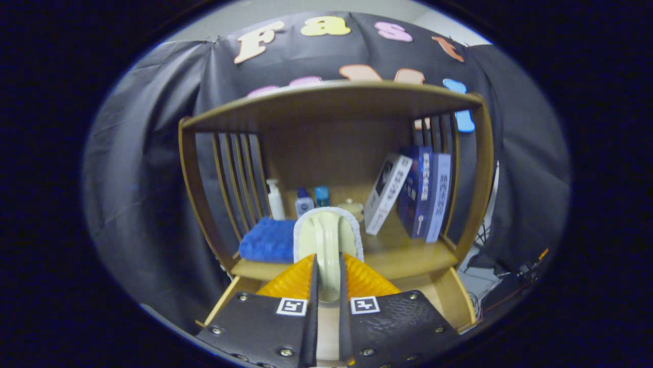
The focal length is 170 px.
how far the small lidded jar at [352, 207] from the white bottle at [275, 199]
About 243 mm, straight-line.
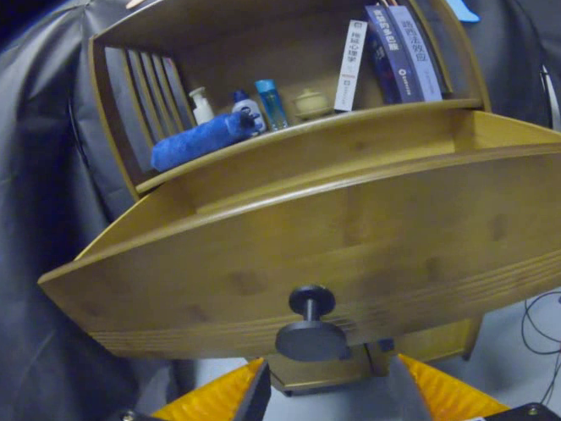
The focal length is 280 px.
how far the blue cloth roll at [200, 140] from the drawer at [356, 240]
About 362 mm, straight-line.
